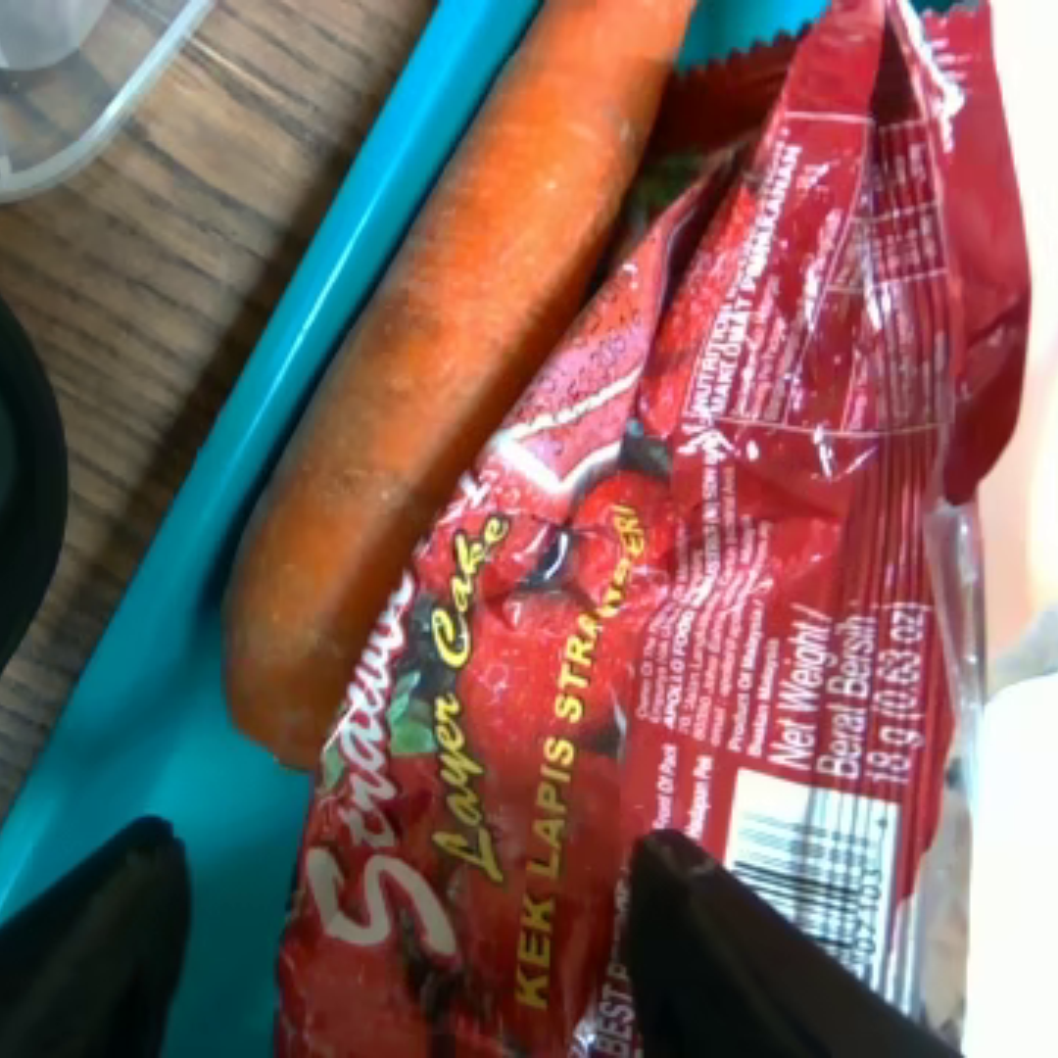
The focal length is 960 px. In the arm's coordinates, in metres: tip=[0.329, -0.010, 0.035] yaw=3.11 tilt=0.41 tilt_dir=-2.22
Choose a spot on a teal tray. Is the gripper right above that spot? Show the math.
Teal tray: pixel (151, 753)
Going straight down, the gripper lands at: (401, 869)
Error right in the picture ≈ -0.025 m
Error up in the picture ≈ 0.000 m
Picture right, in the arm's axes = (cos(yaw), sin(yaw)) = (cos(3.11), sin(3.11)) = (-1.000, 0.032)
Picture up, in the arm's axes = (-sin(yaw), cos(yaw)) = (-0.032, -1.000)
Move = error right · picture right + error up · picture up = -0.025 · (-1.000, 0.032) + 0.000 · (-0.032, -1.000) = (0.025, -0.001) m
New position = tip + move = (0.329, -0.010) + (0.025, -0.001) = (0.354, -0.011) m
Distance to move = √(0.025² + (-0.001)²) = 0.025 m
Lined up (within 0.02 m)? 0.025 ≥ 0.02, so no
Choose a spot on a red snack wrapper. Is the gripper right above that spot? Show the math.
Red snack wrapper: pixel (674, 650)
Going straight down, the gripper lands at: (401, 869)
Error right in the picture ≈ 0.033 m
Error up in the picture ≈ 0.018 m
Picture right, in the arm's axes = (cos(yaw), sin(yaw)) = (cos(3.11), sin(3.11)) = (-1.000, 0.032)
Picture up, in the arm's axes = (-sin(yaw), cos(yaw)) = (-0.032, -1.000)
Move = error right · picture right + error up · picture up = 0.033 · (-1.000, 0.032) + 0.018 · (-0.032, -1.000) = (-0.034, -0.017) m
New position = tip + move = (0.329, -0.010) + (-0.034, -0.017) = (0.295, -0.027) m
Distance to move = √((-0.034)² + (-0.017)²) = 0.038 m
Lined up (within 0.02 m)? 0.038 ≥ 0.02, so no
